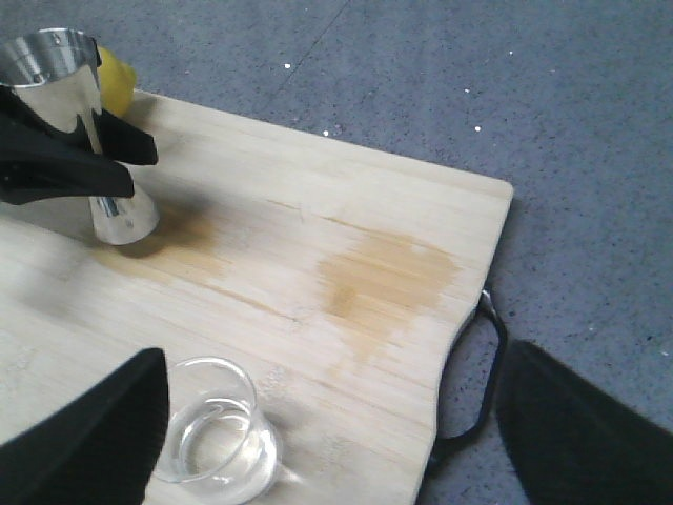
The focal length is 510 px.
<question>you're the gripper. is the black loop handle @ (480, 389) less than 0.08m from your fingertips?</question>
<answer>nope</answer>
<question>Looking at this frame, should the TCP go left to align with the jigger @ (117, 210)?</question>
<answer>yep</answer>
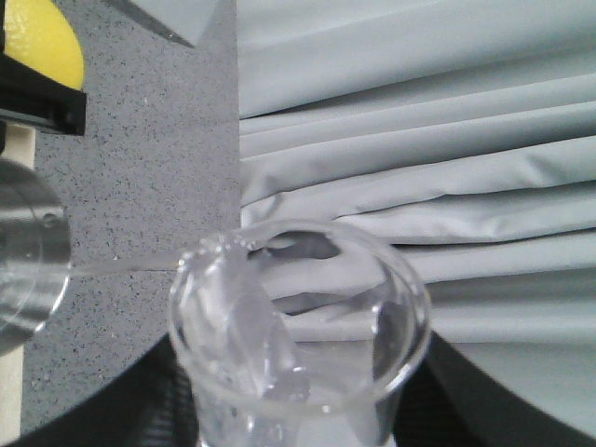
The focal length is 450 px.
<question>you're the gripper. is the thin stream @ (129, 266) less than 0.2m from your fingertips?</question>
<answer>nope</answer>
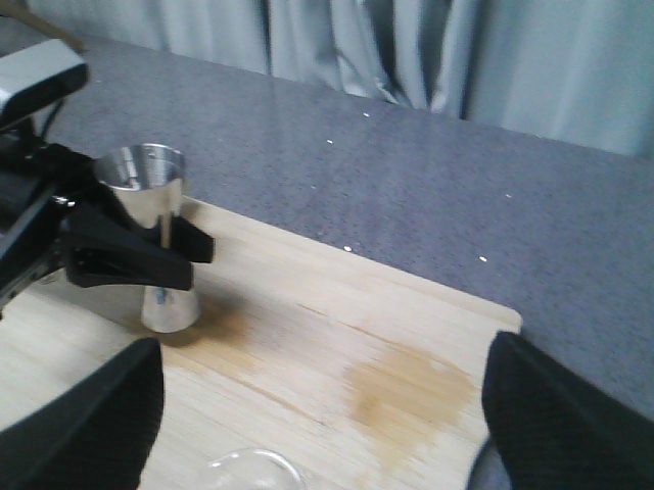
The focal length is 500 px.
<question>you're the gripper. is the board @ (404, 383) less than 0.3m from your fingertips?</question>
<answer>yep</answer>
